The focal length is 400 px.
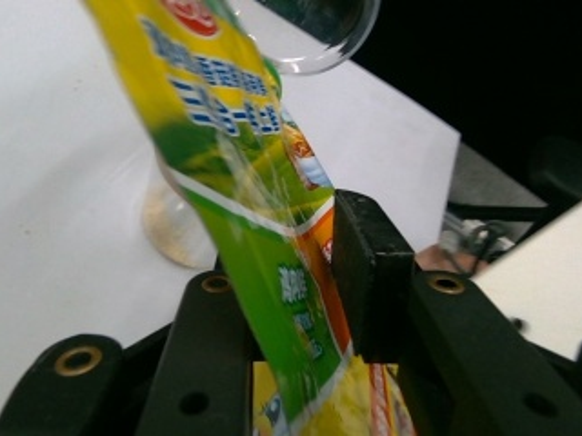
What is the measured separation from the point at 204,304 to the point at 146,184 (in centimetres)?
22.6

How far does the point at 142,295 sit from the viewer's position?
0.785ft

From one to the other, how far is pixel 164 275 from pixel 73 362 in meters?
0.198

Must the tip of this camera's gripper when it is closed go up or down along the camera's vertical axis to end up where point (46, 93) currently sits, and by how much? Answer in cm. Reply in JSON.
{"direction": "up", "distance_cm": 9.3}

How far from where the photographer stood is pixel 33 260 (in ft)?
0.729

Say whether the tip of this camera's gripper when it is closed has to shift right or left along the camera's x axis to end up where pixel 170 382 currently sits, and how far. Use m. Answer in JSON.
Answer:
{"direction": "left", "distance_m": 0.020}

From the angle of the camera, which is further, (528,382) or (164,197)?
(164,197)

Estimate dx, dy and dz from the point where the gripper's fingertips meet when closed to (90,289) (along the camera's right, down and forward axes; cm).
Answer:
(-12.3, 4.1, 11.6)

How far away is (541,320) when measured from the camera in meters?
0.129

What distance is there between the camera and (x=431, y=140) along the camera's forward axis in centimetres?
43.6

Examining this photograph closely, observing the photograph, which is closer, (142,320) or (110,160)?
(142,320)

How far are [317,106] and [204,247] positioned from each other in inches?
7.65

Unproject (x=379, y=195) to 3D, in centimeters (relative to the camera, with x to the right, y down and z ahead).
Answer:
(7.9, -2.1, 36.4)

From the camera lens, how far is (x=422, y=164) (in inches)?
16.17

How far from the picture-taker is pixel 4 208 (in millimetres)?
229

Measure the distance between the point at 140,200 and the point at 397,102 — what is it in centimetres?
30.5

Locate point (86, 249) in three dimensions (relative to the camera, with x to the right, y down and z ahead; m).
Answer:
(-0.128, 0.020, 0.238)

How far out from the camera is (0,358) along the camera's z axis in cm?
19.5

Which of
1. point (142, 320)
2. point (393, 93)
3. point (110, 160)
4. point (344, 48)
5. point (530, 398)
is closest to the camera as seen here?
point (530, 398)

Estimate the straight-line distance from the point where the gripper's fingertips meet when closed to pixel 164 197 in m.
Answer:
0.189

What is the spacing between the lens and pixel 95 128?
0.279m

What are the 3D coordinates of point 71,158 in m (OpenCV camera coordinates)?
(-0.151, -0.041, 0.261)

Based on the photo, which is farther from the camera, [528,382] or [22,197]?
[22,197]

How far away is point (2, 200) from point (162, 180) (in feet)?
0.327

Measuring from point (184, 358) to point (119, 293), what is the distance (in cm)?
19.9

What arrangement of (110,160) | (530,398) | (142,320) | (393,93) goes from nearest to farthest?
1. (530,398)
2. (142,320)
3. (110,160)
4. (393,93)

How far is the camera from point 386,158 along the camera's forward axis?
392 millimetres
